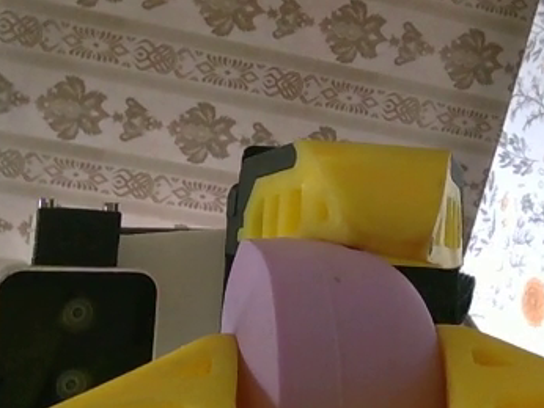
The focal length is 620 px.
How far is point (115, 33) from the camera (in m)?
0.626
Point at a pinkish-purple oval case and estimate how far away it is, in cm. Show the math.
Location: (341, 371)
Endpoints: (239, 374), (442, 374)
Span in the image = 442 - 239 = 203 px
Real span ≈ 2.6 cm
Depth = focal length * real span / span in the image = 620 * 2.6 / 203 = 7.9 cm
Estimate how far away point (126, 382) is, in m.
0.075
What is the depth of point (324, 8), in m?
0.650
